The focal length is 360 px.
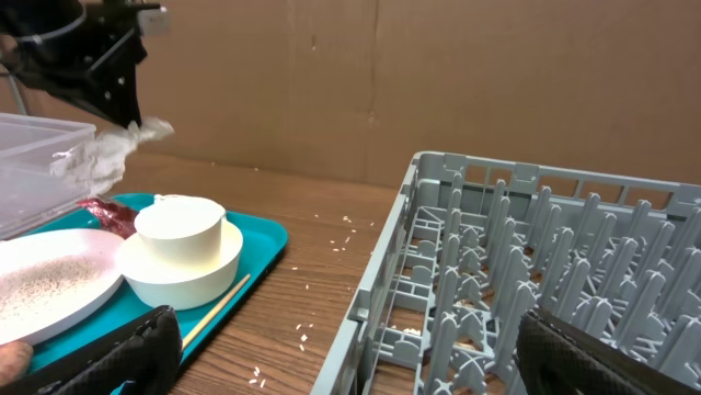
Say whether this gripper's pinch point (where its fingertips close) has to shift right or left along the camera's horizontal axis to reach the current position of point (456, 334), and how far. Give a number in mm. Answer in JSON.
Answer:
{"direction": "right", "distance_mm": 71}

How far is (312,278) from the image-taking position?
0.402m

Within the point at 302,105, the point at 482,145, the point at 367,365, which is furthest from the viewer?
the point at 302,105

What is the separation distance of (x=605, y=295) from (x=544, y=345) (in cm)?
33.8

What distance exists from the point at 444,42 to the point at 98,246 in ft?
1.742

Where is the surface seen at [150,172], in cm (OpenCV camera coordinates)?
(-37.0, -4.4, 66.4)

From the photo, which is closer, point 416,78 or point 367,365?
point 367,365

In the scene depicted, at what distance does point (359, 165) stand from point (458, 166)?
0.195 meters

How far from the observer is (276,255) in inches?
16.65

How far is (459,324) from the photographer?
32.0 centimetres

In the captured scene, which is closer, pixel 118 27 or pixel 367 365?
pixel 367 365

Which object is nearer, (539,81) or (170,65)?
(539,81)

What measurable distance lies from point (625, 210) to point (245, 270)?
1.542 ft

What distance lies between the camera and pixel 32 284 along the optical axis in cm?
36.1

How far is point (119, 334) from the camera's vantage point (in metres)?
0.075

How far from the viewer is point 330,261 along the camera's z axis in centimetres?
43.2

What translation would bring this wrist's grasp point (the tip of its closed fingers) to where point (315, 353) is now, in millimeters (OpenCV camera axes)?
(-27, 102, 214)

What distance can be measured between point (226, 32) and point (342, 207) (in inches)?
14.14

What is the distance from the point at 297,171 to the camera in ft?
2.233

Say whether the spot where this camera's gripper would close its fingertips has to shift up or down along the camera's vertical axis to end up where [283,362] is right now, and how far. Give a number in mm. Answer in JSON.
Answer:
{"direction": "down", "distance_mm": 106}

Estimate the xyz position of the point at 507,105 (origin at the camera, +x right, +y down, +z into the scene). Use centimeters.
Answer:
(24.2, -13.6, 53.4)

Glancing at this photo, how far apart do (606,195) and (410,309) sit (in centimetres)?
32.8

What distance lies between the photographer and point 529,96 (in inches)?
20.47

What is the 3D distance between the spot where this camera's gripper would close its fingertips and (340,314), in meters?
0.272

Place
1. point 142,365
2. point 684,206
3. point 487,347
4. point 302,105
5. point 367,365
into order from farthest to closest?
point 302,105 → point 684,206 → point 487,347 → point 367,365 → point 142,365

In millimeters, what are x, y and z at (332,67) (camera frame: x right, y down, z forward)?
(-24, -209, 578)

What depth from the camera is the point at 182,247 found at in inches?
12.32
